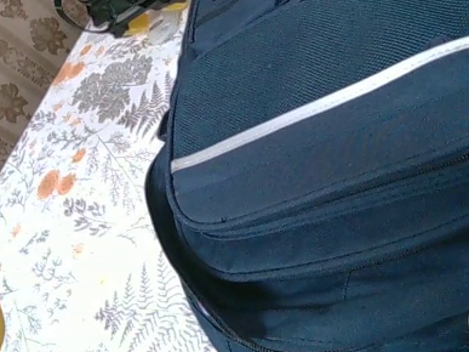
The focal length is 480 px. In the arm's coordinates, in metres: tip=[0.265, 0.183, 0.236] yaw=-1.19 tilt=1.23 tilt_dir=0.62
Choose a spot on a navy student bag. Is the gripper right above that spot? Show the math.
Navy student bag: pixel (360, 74)
Spot straight below the gripper: below the image
Offset right in the image ~ 0.010 m
Offset up in the image ~ 0.160 m
Image right, in the arm's axes = (cos(yaw), sin(yaw)) = (cos(-1.19), sin(-1.19)) = (0.372, -0.928)
Image up, in the arm's axes = (-sin(yaw), cos(yaw)) = (0.928, 0.372)
Move = offset right * image right + offset up * image up = 0.010 * (0.372, -0.928) + 0.160 * (0.928, 0.372) = (0.152, 0.050) m
New position = tip + move = (0.265, 0.183) + (0.152, 0.050) = (0.417, 0.233) m
Distance to move = sqrt(0.152**2 + 0.050**2) = 0.160 m
Lined up (within 0.02 m)? 0.160 >= 0.02, so no
